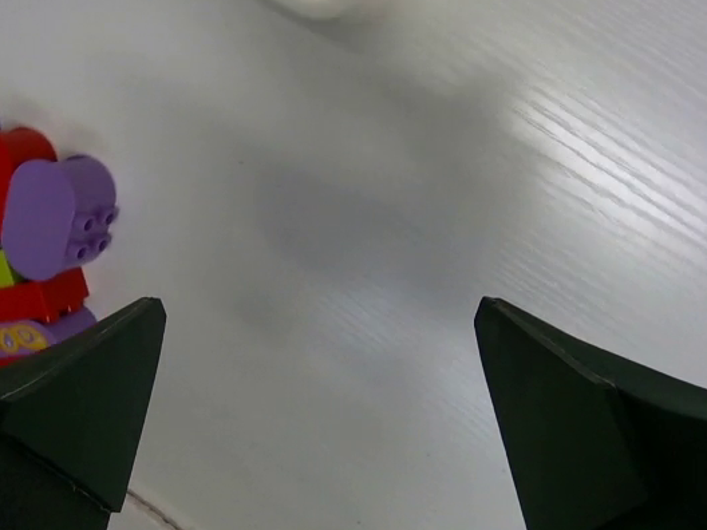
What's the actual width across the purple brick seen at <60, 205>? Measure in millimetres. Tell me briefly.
I'd say 54 millimetres.
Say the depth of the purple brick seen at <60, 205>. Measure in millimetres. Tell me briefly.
252 millimetres from the camera.
